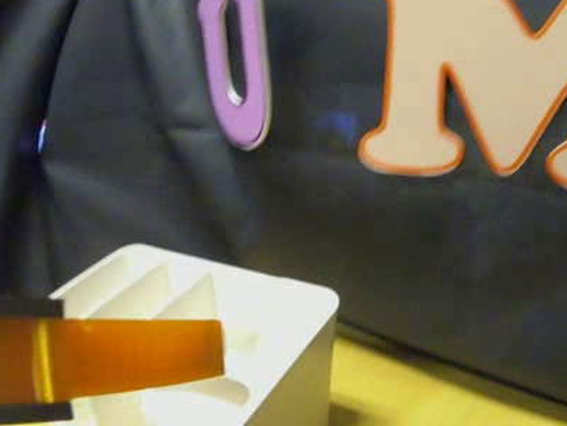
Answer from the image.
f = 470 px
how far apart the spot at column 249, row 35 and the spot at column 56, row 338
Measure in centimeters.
50.7 centimetres.
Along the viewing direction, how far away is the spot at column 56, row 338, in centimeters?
18.2 centimetres.
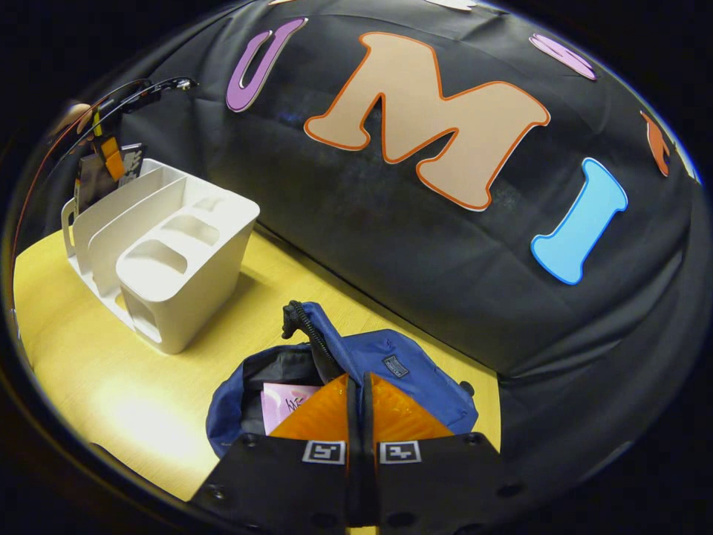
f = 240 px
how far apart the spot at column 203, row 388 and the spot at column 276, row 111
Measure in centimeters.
56.7 centimetres.
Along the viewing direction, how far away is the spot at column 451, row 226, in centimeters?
41.1 centimetres.
